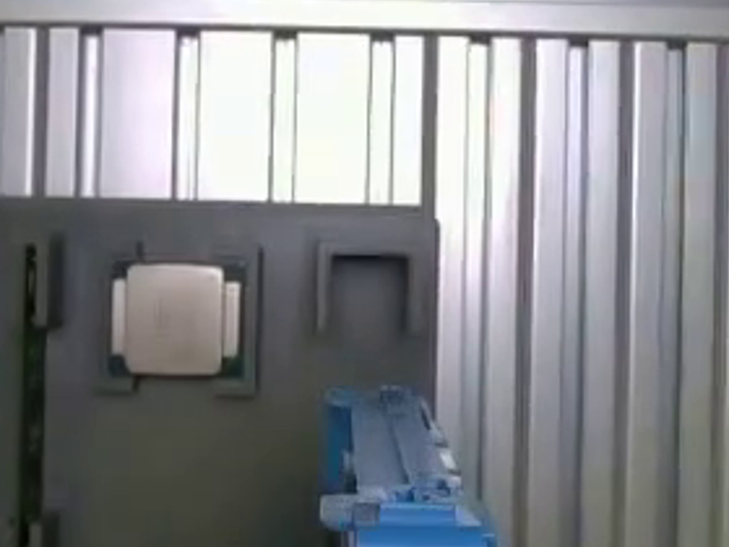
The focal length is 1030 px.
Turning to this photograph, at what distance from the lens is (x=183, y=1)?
0.408 metres

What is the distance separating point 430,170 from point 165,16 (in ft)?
0.406

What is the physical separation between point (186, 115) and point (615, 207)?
177 mm

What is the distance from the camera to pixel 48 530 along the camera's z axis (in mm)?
395

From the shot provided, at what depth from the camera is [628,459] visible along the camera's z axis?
41.7 centimetres

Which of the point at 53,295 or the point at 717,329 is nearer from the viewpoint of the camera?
the point at 53,295

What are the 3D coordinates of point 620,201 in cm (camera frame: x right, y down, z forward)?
(10.4, -2.9, 41.7)

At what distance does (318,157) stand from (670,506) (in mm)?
199

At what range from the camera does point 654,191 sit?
0.416m

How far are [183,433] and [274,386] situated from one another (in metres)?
0.040

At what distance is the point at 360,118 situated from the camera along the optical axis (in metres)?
0.412

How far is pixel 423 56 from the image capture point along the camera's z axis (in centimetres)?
41.3

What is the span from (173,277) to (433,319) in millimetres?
104

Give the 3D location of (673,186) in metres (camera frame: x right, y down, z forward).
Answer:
(0.125, -0.036, 0.418)

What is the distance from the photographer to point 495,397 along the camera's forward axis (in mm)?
414

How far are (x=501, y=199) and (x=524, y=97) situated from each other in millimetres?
42

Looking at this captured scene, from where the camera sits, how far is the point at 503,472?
41.4 cm

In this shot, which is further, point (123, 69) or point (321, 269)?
point (123, 69)

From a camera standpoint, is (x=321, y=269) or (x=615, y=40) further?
(x=615, y=40)

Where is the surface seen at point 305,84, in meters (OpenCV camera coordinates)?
(-0.024, -0.076, 0.411)

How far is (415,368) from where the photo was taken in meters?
0.407
